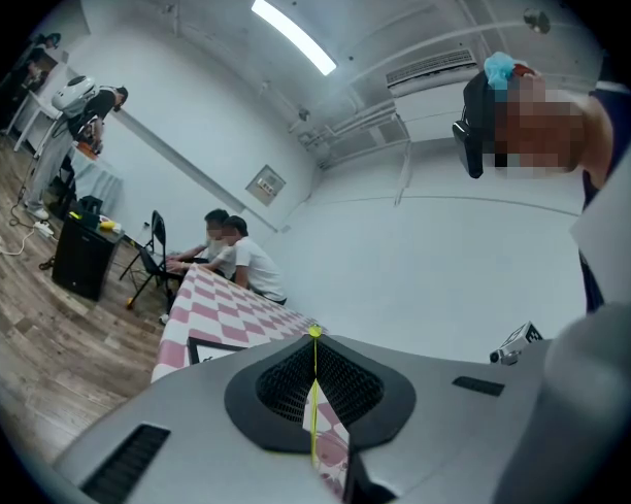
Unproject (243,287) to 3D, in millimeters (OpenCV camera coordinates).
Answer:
(-532, 259, 1076)

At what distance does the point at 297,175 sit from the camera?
261.3cm

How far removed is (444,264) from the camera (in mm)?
827

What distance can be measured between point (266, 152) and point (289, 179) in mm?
601

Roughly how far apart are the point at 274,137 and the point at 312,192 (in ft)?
3.802

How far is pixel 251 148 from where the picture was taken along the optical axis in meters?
2.101

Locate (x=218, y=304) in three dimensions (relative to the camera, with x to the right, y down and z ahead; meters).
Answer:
(-0.343, 0.184, 0.477)

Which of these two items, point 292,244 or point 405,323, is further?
point 292,244

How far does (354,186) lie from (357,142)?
845 millimetres

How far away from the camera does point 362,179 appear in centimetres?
189.4

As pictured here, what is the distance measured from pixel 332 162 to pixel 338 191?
0.885 m

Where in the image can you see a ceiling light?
(294, 34)

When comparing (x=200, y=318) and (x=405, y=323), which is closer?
(x=200, y=318)

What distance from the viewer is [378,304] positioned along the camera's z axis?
992 millimetres

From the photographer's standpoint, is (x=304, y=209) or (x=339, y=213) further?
(x=304, y=209)

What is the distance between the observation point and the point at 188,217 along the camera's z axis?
1.861 metres

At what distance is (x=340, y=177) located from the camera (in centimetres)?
229.8

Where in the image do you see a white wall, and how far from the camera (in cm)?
[417, 270], 93.5 cm

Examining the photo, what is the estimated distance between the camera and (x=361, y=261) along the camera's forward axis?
50.17 inches
